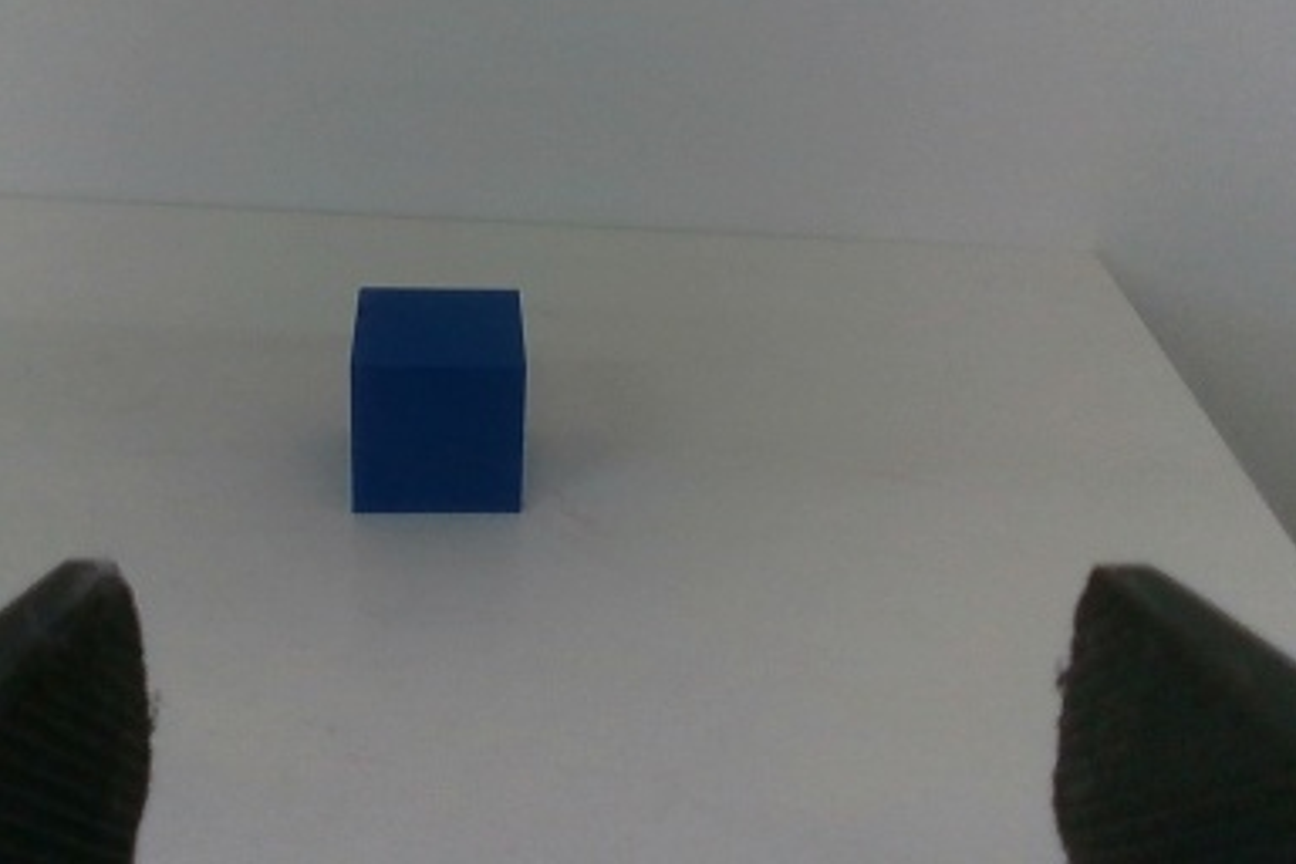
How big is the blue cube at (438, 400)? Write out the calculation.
Physical size ≈ 6.6 cm
Edges: (438, 291), (438, 511)
Size in pixels = 511 − 291 = 220 px
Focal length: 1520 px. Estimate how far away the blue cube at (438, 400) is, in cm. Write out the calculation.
Depth = focal length × physical size ÷ size in pixels = 1520 × 6.6 ÷ 220 = 45.6 cm
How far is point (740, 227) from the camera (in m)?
0.664
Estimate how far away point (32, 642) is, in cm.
9.8
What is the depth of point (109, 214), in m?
0.663
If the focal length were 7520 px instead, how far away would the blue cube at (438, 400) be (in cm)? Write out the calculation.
Depth = focal length × physical size ÷ size in pixels = 7520 × 6.6 ÷ 220 = 225.6 cm
